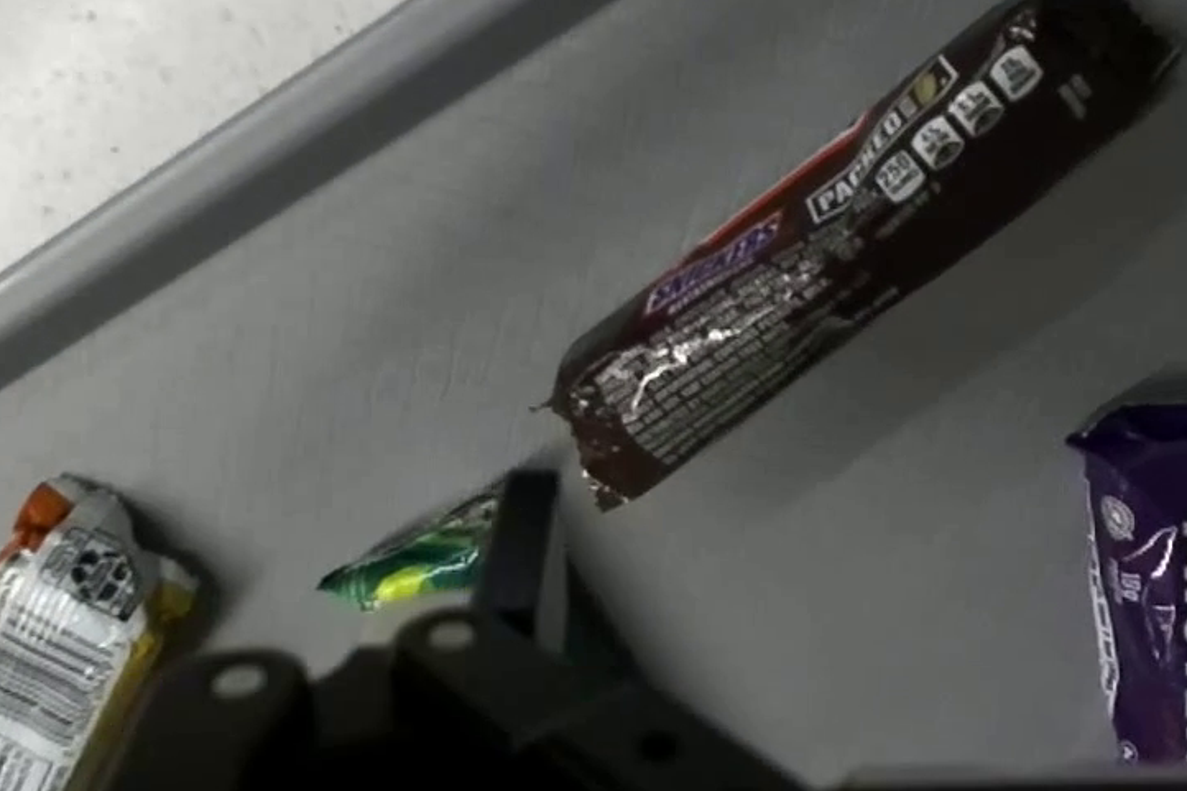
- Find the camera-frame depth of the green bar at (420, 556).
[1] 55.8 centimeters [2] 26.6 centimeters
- 2
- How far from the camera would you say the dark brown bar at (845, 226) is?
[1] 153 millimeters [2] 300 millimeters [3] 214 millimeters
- 3
